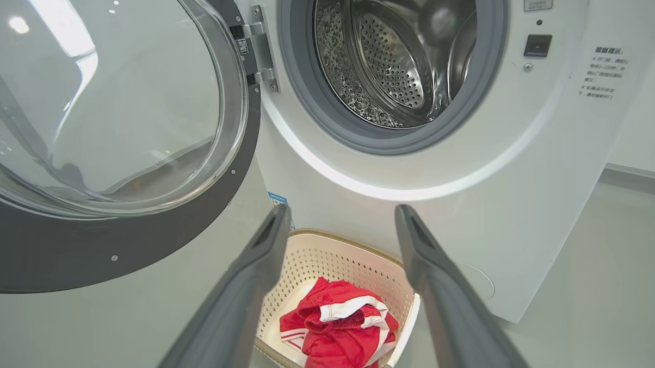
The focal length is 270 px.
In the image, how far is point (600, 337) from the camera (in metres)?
0.427

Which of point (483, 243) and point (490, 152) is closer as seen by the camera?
point (490, 152)

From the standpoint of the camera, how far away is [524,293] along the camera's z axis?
395 mm

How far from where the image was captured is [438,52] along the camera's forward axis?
0.612 m

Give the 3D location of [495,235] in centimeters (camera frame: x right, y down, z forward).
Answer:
(23.7, 7.3, 37.0)

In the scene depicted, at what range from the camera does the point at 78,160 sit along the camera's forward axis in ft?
0.971

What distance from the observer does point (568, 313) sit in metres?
0.468

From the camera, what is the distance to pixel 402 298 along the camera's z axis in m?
0.422

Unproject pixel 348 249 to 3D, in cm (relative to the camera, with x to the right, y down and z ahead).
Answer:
(4.0, 12.1, 49.2)

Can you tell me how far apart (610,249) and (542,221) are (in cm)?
46.0

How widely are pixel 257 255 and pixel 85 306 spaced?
0.787 meters

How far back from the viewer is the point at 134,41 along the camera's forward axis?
1.027 feet

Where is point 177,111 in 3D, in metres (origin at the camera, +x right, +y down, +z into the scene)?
(-0.209, -0.101, 0.374)

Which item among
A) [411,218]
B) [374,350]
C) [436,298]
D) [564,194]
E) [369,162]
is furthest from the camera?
[369,162]

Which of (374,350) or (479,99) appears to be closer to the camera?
(479,99)

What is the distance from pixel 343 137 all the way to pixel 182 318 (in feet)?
1.610

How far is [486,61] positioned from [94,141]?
0.451m

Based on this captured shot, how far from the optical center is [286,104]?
0.490 meters

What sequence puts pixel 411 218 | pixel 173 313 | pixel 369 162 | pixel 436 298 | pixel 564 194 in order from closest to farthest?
pixel 436 298
pixel 411 218
pixel 564 194
pixel 369 162
pixel 173 313

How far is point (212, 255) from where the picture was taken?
0.689 m

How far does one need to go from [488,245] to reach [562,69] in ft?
0.800

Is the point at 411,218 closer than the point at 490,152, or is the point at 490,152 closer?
the point at 411,218

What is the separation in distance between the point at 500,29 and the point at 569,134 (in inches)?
5.06
